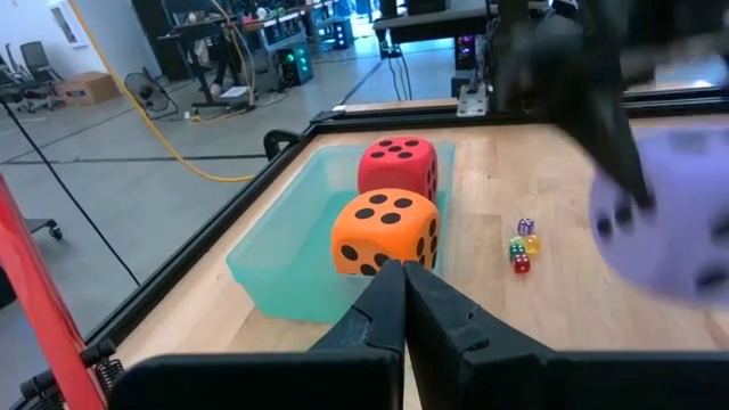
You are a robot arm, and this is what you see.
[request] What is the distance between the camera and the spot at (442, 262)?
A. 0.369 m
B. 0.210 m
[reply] A
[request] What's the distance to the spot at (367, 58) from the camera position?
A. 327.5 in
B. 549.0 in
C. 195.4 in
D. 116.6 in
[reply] C
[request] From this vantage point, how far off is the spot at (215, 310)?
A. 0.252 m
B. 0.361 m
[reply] B
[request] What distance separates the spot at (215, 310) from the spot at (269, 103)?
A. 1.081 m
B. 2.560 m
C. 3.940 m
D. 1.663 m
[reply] C
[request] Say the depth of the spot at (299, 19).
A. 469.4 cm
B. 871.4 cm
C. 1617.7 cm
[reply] A
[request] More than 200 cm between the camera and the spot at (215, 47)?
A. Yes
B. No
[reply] A
